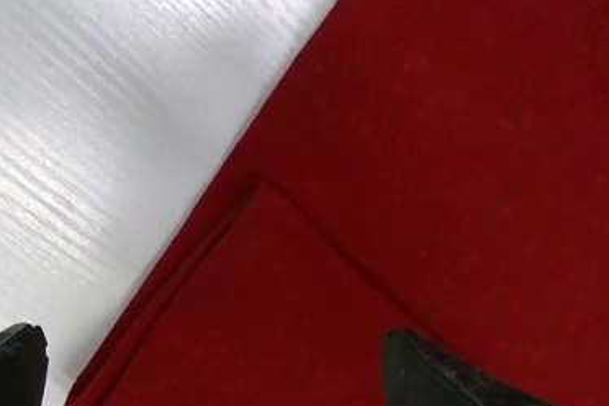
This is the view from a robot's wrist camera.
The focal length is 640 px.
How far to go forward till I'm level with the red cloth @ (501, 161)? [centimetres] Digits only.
8.3
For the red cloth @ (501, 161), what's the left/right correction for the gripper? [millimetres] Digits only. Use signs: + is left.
-95
